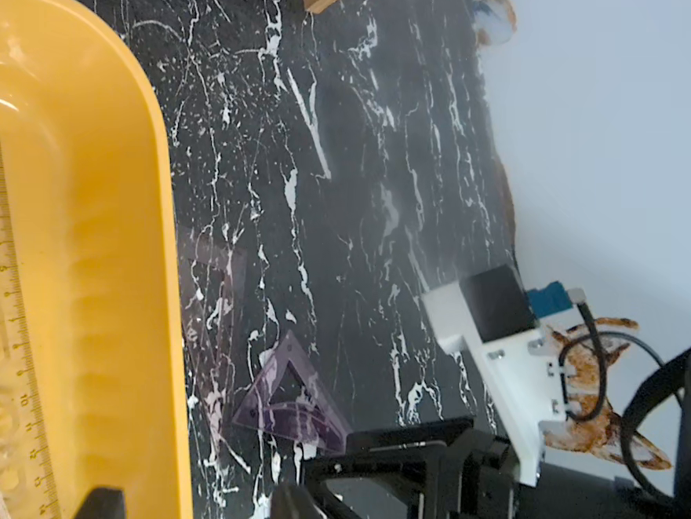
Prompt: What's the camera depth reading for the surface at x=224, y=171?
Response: around 30.6cm

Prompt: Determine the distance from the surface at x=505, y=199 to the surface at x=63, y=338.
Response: around 57.7cm

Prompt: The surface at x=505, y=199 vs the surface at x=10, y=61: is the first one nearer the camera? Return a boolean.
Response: false

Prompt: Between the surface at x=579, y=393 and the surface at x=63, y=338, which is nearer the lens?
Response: the surface at x=63, y=338

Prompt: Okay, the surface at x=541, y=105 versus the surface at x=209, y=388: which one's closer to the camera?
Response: the surface at x=209, y=388

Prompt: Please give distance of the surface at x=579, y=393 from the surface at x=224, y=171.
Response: around 53.0cm

